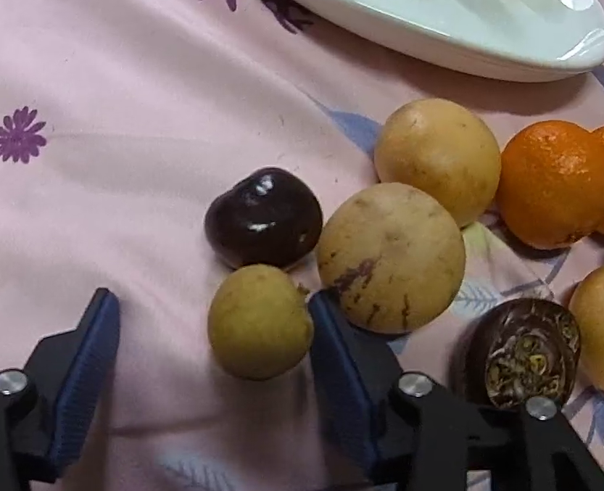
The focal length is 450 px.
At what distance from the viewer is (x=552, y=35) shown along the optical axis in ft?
0.75

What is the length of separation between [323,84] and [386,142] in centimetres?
5.1

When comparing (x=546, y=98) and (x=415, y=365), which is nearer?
(x=415, y=365)

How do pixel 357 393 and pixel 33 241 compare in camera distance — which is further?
pixel 33 241

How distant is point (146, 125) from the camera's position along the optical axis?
154 millimetres

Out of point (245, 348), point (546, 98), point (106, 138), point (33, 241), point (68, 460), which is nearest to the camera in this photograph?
point (68, 460)

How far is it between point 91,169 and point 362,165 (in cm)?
9.6

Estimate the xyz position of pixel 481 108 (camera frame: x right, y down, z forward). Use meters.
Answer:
(0.086, -0.059, 0.189)

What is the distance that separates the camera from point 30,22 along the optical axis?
17.3cm

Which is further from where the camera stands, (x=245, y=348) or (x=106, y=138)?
(x=106, y=138)

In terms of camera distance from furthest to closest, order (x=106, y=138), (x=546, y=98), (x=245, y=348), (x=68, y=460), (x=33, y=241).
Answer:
1. (x=546, y=98)
2. (x=106, y=138)
3. (x=33, y=241)
4. (x=245, y=348)
5. (x=68, y=460)

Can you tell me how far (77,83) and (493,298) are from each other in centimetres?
18.0

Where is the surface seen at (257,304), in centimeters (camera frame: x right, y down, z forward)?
(-1.0, 1.4, 10.6)

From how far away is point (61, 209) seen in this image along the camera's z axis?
0.13 metres

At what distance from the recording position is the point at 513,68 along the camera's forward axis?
16.5cm

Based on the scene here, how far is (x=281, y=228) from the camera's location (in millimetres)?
120

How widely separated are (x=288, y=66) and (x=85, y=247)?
0.11m

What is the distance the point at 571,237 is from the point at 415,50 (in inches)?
3.84

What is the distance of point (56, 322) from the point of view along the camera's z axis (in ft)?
0.38

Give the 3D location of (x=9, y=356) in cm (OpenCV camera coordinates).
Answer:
(-8.3, 3.6, 10.7)

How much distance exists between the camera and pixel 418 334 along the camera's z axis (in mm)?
133

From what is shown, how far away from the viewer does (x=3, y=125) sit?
0.471 ft

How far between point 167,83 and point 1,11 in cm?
12.1
